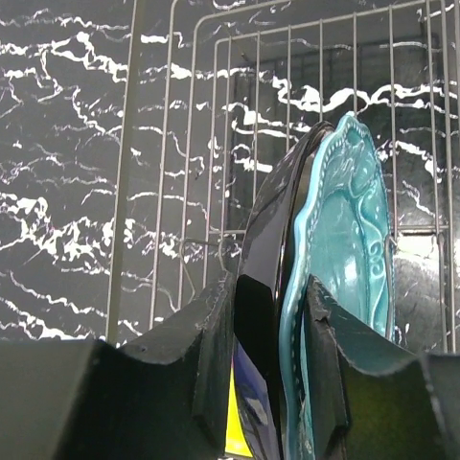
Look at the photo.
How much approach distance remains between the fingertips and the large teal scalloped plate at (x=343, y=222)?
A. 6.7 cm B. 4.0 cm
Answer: A
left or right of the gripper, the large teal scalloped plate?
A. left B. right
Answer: B
